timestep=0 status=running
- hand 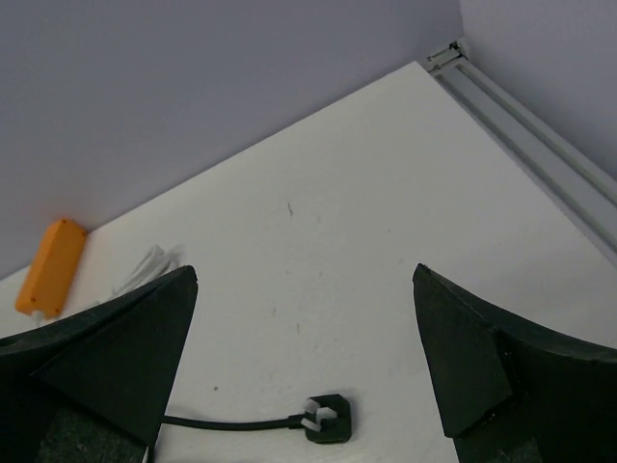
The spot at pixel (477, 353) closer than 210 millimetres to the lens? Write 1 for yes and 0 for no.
1
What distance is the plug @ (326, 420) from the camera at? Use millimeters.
Estimated at 296 millimetres.
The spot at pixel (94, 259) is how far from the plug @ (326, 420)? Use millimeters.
About 470 millimetres, straight-line.
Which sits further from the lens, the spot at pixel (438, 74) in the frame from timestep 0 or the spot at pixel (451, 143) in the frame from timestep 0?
The spot at pixel (438, 74) in the frame from timestep 0 is deeper.
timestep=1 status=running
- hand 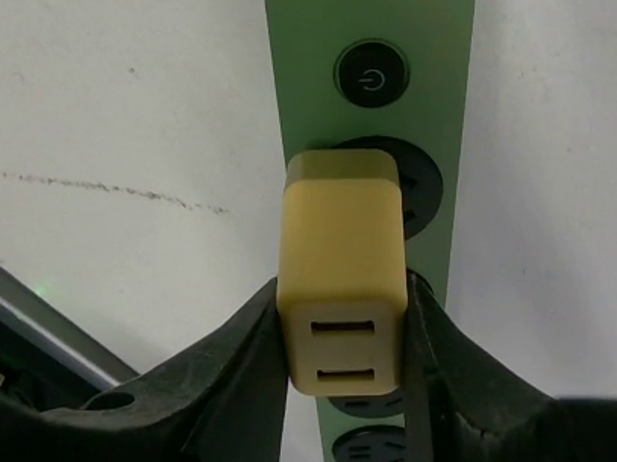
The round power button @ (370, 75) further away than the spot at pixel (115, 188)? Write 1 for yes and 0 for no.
0
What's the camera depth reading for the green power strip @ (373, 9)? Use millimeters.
The green power strip @ (373, 9) sits about 122 millimetres away.
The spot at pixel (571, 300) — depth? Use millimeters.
Its depth is about 229 millimetres.
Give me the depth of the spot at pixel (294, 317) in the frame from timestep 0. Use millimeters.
The spot at pixel (294, 317) in the frame from timestep 0 sits about 384 millimetres away.
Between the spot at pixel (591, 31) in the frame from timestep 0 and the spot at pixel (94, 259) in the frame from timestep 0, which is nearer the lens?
The spot at pixel (591, 31) in the frame from timestep 0, by the look of it.
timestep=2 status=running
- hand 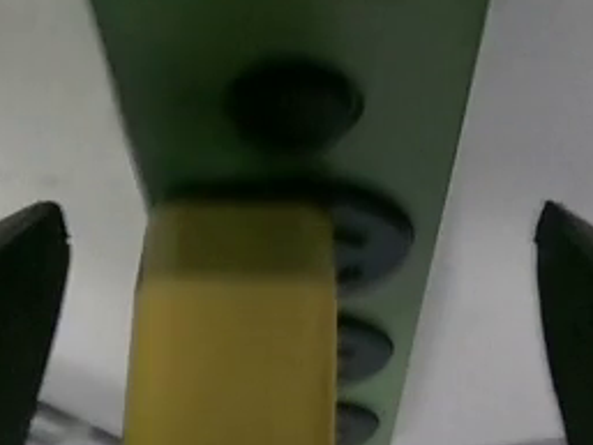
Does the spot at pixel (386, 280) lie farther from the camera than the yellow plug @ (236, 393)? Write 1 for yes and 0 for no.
1
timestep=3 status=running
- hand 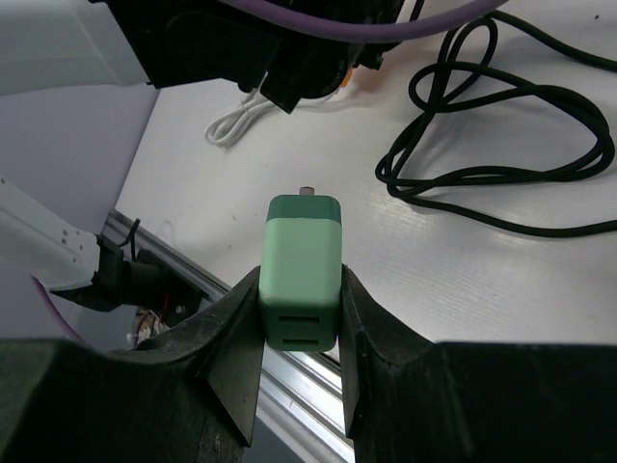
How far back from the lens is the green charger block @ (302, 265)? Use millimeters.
Depth: 121 millimetres.
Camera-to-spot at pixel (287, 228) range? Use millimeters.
Looks like 128 millimetres.
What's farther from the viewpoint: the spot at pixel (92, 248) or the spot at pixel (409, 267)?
the spot at pixel (92, 248)
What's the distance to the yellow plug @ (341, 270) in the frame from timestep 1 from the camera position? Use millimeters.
125 millimetres from the camera.
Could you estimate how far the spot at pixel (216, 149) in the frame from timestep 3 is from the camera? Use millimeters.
592 millimetres.
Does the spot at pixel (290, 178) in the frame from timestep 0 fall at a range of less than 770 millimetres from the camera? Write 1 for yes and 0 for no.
1
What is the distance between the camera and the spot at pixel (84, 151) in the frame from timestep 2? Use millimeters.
Roughly 186 millimetres.
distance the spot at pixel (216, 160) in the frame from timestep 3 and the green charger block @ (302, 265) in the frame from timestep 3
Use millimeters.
I'd say 500 millimetres.
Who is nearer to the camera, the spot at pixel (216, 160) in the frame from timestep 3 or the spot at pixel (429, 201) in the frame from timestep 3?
Closer: the spot at pixel (429, 201) in the frame from timestep 3
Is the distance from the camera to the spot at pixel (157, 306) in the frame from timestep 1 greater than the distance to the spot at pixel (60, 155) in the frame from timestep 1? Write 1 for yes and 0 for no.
1
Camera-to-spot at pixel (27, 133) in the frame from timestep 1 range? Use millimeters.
That's 183 millimetres.
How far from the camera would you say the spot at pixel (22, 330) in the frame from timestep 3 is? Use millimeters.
About 721 millimetres.
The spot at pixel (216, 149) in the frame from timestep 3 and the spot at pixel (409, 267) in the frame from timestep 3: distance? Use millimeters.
roughly 382 millimetres
